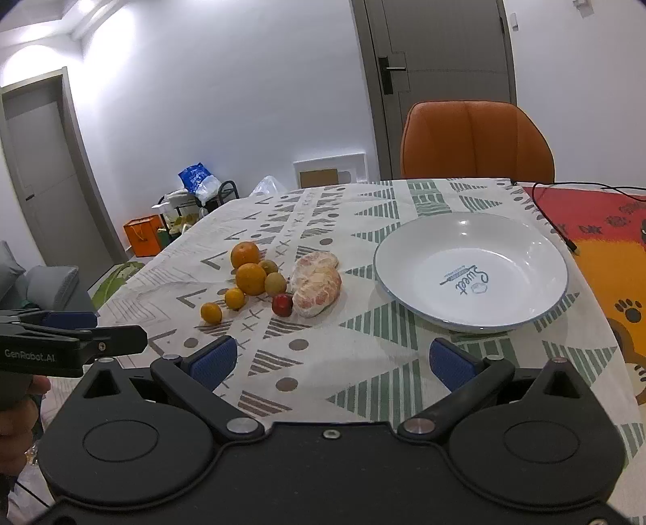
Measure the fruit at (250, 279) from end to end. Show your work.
Actual size ~ 3.7 cm
Edge pixels: (248, 294), (253, 262)
Size in pixels = sqrt((253 - 248)**2 + (294 - 262)**2) = 32 px
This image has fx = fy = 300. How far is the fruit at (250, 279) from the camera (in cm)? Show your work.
Distance = focal length * actual size / size in pixels = 300 * 3.7 / 32 = 34.7 cm
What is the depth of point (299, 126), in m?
1.68
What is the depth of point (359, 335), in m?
0.27
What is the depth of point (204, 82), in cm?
158.4
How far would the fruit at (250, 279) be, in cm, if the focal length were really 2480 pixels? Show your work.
Distance = focal length * actual size / size in pixels = 2480 * 3.7 / 32 = 286.8 cm
